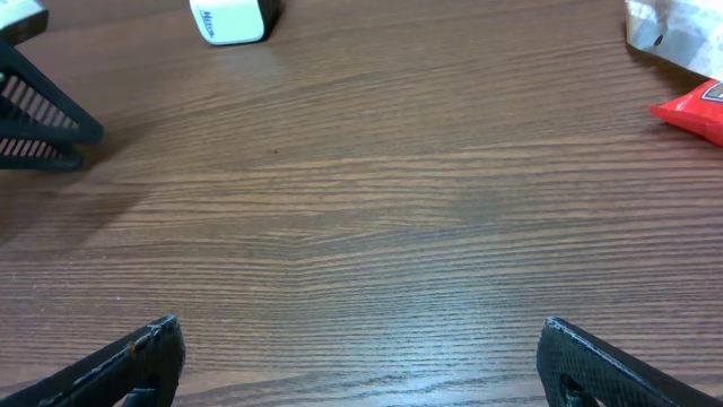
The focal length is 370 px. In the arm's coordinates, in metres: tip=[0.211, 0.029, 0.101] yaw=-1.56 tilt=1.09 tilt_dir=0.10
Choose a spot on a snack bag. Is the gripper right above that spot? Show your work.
Snack bag: pixel (691, 112)
Where the gripper would land: (395, 406)
Offset right in the image ≈ 0.202 m
Offset up in the image ≈ 0.157 m
Image right, in the arm's axes = (cos(yaw), sin(yaw)) = (cos(-1.56), sin(-1.56)) = (0.011, -1.000)
Image up, in the arm's axes = (-sin(yaw), cos(yaw)) = (1.000, 0.011)
Move = offset right × image right + offset up × image up = 0.202 × (0.011, -1.000) + 0.157 × (1.000, 0.011) = (0.159, -0.200) m
Target = tip + move = (0.211, 0.029) + (0.159, -0.200) = (0.370, -0.171) m
Length of the move = √(0.159² + (-0.200)²) = 0.256 m
Lined up (within 0.02 m)? 0.256 ≥ 0.02, so no
